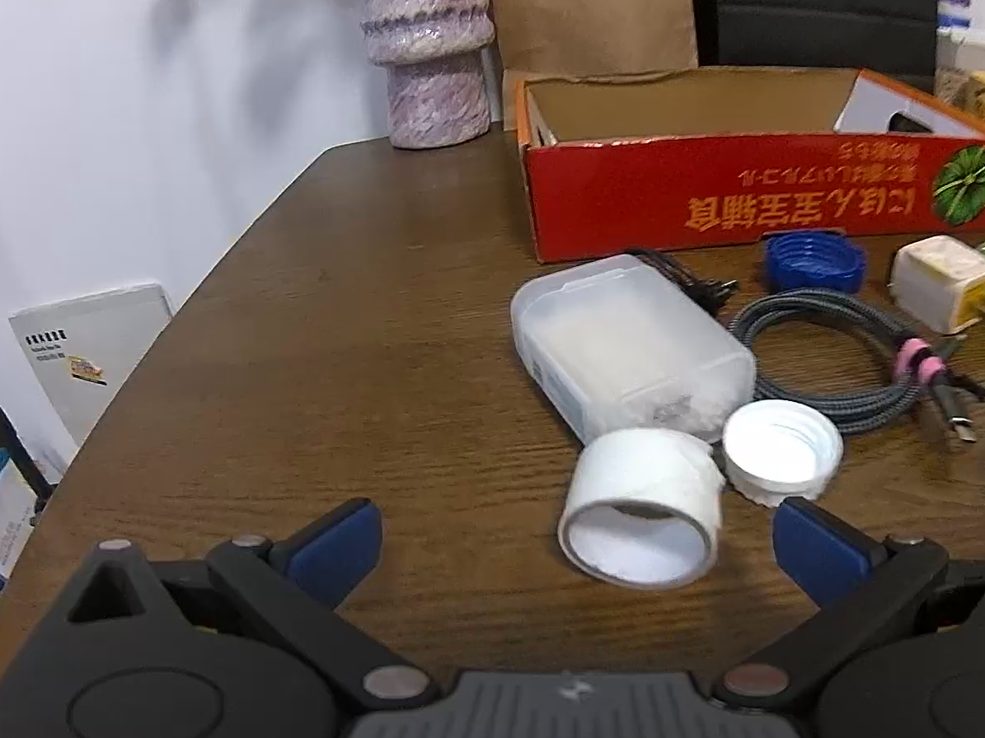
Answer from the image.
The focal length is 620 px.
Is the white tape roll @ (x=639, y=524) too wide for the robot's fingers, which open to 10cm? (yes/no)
no

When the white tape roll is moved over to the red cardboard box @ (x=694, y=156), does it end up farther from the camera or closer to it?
farther

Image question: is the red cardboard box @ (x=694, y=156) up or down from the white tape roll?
up

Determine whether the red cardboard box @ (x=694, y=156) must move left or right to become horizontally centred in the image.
left

